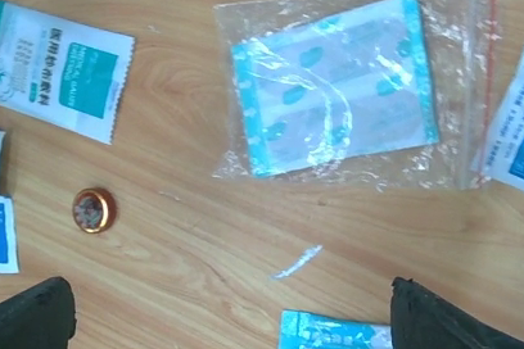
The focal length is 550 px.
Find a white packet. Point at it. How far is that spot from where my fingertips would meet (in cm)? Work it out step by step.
Where the fingertips would meet: pixel (225, 293), depth ≈ 14.9 cm
White packet: pixel (54, 62), depth ≈ 31.1 cm
Forward = object depth - fingertip depth = 31.1 - 14.9 = 16.2 cm
Right of the fingertips ≈ -10.3 cm
Down from the fingertips ≈ -11.1 cm
Distance = √(forward² + right² + down²) = √(16.2² + (-10.3)² + (-11.1)²) = 22.2 cm
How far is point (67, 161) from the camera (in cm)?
32.1
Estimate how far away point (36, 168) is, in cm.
32.9
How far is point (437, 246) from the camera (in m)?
0.252
